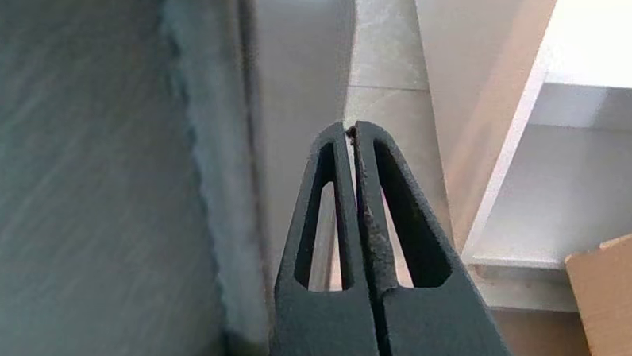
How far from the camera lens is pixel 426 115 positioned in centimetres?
121.9

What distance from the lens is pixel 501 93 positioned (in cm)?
70.5

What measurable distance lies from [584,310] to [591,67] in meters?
0.367

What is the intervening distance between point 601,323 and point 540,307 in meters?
0.191

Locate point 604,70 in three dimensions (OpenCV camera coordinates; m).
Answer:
(0.310, -0.115, 0.540)

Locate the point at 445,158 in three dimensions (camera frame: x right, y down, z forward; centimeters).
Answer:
(26.7, -4.1, 104.4)

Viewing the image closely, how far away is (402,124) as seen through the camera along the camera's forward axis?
1189 millimetres

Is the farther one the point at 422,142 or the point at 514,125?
the point at 422,142

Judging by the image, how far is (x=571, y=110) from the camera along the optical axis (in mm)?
1024

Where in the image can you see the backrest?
(1, 106)

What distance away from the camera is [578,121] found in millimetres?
1038

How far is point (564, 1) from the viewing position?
0.557 m

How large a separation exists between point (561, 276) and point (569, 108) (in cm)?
33.8

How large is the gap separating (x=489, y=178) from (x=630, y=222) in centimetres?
29.8

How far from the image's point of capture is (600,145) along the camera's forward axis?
1.006 m

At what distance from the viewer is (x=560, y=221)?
2.795ft

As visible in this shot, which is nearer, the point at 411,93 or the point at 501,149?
the point at 501,149
